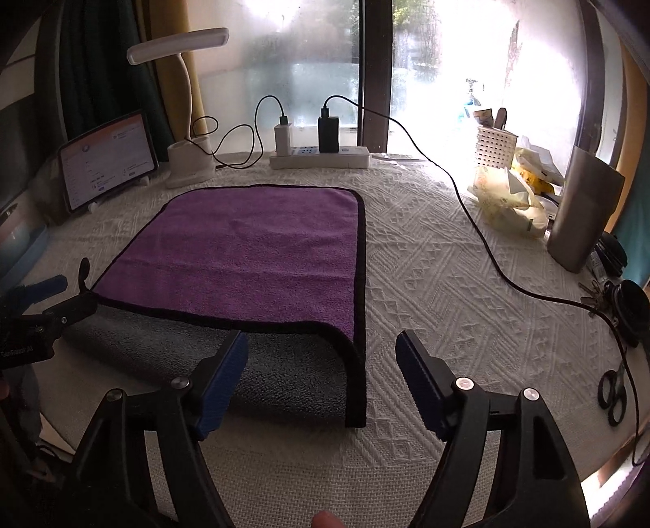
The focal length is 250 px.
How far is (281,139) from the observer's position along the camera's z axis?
41.1 centimetres

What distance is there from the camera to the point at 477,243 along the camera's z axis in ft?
0.835

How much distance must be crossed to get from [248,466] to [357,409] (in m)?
0.072

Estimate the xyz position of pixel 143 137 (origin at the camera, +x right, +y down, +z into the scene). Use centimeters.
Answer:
(-41.3, -30.1, 41.5)

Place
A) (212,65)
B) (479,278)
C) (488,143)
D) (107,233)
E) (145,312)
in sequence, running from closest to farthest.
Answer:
(145,312) → (479,278) → (107,233) → (488,143) → (212,65)

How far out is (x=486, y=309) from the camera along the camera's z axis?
18.2 centimetres

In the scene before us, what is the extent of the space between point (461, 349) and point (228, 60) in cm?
75.5

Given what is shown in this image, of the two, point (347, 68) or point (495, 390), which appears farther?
point (347, 68)

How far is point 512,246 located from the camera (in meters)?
0.246

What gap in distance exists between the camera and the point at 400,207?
12.54 inches

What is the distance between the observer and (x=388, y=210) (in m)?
0.314

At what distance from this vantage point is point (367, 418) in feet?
0.421

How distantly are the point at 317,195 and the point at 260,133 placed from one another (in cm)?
41.1

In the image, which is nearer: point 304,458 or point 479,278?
point 304,458

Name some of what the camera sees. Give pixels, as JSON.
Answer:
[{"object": "black cable", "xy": [488, 250]}]

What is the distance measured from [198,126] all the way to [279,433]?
60.0 centimetres

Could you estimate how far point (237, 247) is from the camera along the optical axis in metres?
0.250

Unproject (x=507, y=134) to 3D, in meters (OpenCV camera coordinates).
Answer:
(0.351, -0.249, 0.325)
